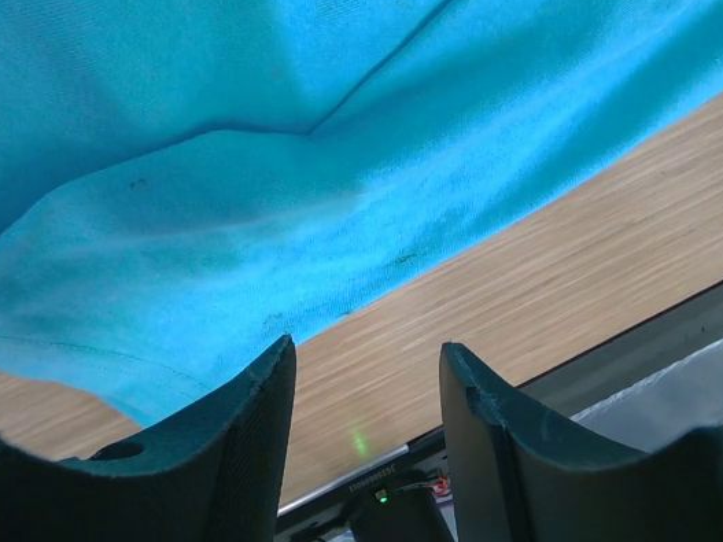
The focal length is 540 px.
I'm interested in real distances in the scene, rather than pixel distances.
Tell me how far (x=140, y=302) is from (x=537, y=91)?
0.131 m

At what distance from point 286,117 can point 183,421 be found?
8.5 centimetres

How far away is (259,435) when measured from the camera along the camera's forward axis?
97 millimetres

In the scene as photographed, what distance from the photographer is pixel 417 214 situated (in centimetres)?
18.5

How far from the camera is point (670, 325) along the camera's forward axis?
1.243 feet

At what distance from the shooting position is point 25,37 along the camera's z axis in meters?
0.107

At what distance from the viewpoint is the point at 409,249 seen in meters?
0.195

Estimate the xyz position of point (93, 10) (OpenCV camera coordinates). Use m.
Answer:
(-0.053, -0.051, 0.108)

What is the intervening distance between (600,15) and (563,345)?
22.9cm

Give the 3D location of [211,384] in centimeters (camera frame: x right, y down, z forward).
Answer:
(-5.6, 4.3, 20.3)

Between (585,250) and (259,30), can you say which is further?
(585,250)

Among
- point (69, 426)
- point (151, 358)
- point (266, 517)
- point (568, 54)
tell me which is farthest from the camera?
point (69, 426)

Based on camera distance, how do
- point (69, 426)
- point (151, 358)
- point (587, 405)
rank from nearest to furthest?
point (151, 358)
point (69, 426)
point (587, 405)

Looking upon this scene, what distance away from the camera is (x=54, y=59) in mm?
112

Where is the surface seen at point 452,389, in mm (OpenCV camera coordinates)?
(20, 26, 117)

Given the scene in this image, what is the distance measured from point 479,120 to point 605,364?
29.1 centimetres

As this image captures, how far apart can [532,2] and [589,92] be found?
0.147 ft

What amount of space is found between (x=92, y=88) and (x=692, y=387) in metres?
0.596

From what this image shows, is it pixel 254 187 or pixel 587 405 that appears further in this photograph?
pixel 587 405

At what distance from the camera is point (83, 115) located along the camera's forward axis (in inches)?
4.81

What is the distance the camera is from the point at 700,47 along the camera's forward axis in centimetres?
17.0

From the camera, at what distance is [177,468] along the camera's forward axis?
6.1 cm

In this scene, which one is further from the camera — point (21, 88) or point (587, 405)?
point (587, 405)
